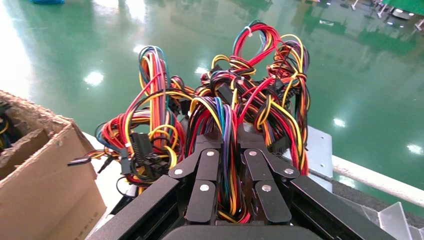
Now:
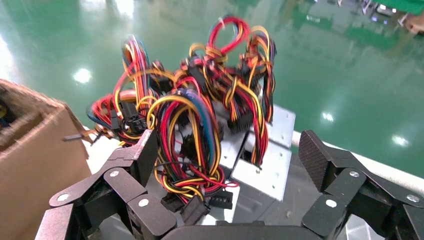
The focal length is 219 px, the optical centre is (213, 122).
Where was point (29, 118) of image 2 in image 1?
[31, 135]
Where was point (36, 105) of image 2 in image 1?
[40, 120]
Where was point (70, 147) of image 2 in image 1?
[76, 169]
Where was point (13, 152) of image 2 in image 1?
[9, 179]
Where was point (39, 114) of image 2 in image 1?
[42, 130]
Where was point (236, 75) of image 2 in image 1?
[269, 92]
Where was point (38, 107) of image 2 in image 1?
[41, 122]
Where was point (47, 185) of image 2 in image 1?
[49, 212]
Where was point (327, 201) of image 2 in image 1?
on the gripper
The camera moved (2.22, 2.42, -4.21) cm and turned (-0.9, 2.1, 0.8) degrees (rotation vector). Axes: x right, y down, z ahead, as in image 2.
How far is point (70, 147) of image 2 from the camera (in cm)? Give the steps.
In image 1: (76, 169)
Lens distortion: small
With the camera's turn undone = (76, 169) rotated by (0.9, -2.1, -0.8) degrees = (66, 168)
Disparity in y = 168 - 147 = 21 px
Pixels from centre = 168 - 122 = 46 px
Depth = (focal length · move down - pixels from centre · move ahead) / disparity = (219 · 2.42 - 46 · (-4.21)) / 21 = (529.98 - (-193.66)) / 21 = 723.64 / 21 = 34.5 cm
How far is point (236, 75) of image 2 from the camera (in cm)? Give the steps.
In image 1: (269, 92)
Lens distortion: small
With the camera's turn undone = (269, 92) rotated by (0.9, -2.1, -0.8) degrees = (260, 88)
Disparity in x = 260 - 236 = 24 px
Pixels from centre = 260 - 213 = 47 px
Depth = (focal length · move right - pixels from centre · move ahead) / disparity = (219 · 2.22 - 47 · (-4.21)) / 24 = (486.18 - (-197.87)) / 24 = 684.05 / 24 = 28.5 cm
